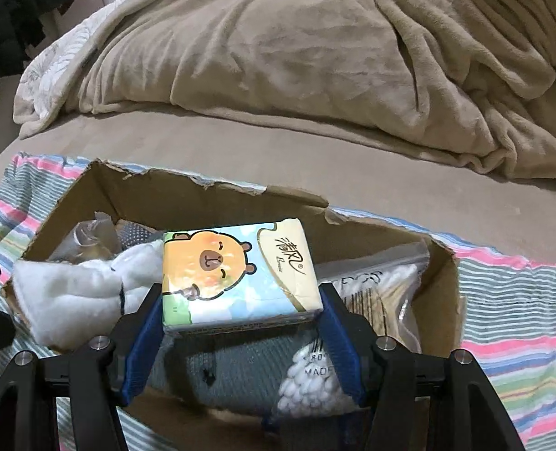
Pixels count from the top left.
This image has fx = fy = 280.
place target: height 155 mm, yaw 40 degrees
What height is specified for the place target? The specified height is 155 mm.
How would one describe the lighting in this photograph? Soft and fairly even
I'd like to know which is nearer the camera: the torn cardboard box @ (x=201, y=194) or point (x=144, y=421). Closer: point (x=144, y=421)
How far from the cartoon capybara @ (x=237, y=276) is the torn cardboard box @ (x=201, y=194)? Somewhere around 0.073 m.
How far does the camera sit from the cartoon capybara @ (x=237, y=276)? Approximately 0.110 m.
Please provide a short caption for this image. Gripper holding a cartoon-decorated item above an open box
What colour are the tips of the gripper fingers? Dark blue
